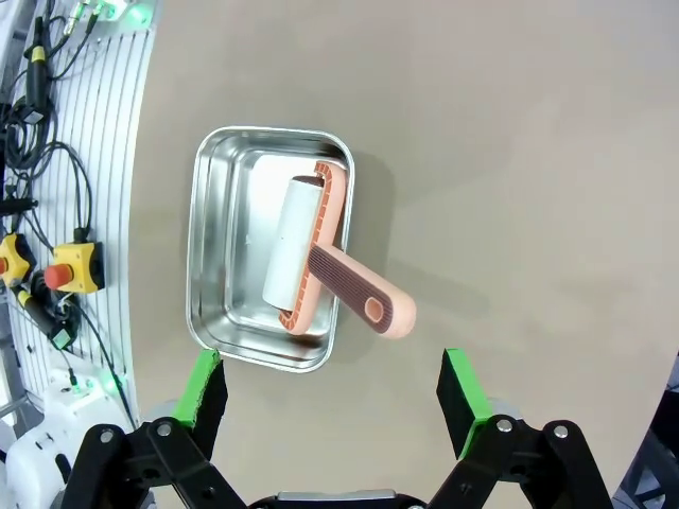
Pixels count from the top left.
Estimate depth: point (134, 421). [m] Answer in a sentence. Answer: I'd say 0.600 metres.
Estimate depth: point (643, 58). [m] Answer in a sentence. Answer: I'd say 0.248 metres.
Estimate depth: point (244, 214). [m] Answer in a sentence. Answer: I'd say 0.342 metres.
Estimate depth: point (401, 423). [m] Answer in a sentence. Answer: I'd say 0.348 metres.
